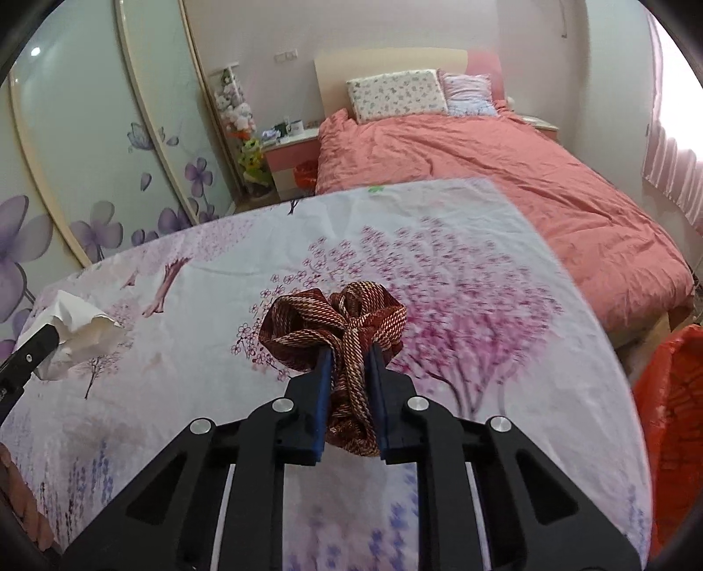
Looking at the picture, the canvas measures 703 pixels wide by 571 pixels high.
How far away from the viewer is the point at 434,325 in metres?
0.190

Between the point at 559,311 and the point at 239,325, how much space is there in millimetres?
270

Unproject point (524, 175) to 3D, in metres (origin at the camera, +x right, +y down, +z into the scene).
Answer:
(0.705, -0.450, 0.872)

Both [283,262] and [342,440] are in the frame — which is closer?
[342,440]

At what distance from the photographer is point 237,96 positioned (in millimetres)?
1482

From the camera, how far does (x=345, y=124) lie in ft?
4.893

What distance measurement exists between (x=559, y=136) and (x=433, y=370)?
3101mm

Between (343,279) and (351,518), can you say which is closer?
(351,518)

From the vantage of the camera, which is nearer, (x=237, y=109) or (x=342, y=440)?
(x=342, y=440)

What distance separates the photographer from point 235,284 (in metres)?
0.257

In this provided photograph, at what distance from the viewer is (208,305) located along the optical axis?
241 millimetres

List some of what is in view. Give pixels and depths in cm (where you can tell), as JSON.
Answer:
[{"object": "orange bag", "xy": [677, 417]}, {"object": "tissue", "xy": [81, 325]}, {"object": "rag", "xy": [338, 321], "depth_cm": 12.8}]

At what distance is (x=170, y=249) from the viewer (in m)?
0.339

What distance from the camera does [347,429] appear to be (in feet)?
0.323

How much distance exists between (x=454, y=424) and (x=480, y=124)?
1.840m

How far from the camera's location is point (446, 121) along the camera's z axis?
1.425 meters

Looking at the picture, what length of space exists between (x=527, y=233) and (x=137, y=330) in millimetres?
445

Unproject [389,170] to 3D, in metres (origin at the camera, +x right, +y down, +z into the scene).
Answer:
(0.148, -0.445, 0.970)
